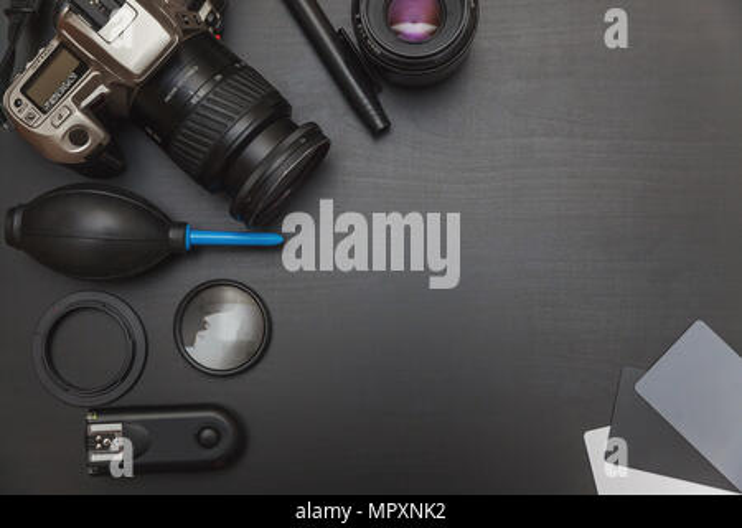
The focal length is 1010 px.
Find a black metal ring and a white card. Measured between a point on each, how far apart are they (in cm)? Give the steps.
Black metal ring: at (119, 378), depth ~ 63.3 cm
White card: at (633, 476), depth ~ 63.6 cm
Difference in the image plane ~ 32.9 cm
Depth difference = 63.6 - 63.3 = 0.3 cm
Distance = sqrt(difference in the image plane**2 + depth difference**2) = sqrt(32.9**2 + 0.3**2) = 32.9 cm
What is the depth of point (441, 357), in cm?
64.1
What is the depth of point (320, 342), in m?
0.641
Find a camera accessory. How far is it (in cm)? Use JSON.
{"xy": [108, 231], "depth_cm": 60.2}
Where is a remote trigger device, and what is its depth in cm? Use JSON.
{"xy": [160, 441], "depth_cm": 62.2}
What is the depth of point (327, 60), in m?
0.637
